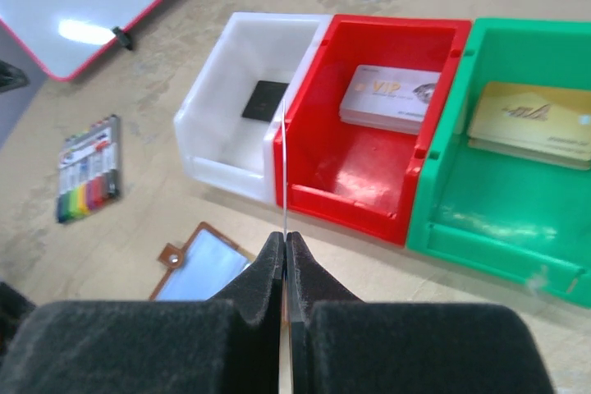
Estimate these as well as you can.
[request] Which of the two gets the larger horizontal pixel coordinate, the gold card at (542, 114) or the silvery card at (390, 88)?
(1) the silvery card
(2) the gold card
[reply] (2) the gold card
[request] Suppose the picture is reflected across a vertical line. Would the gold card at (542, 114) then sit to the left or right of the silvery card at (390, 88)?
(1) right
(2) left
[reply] (2) left
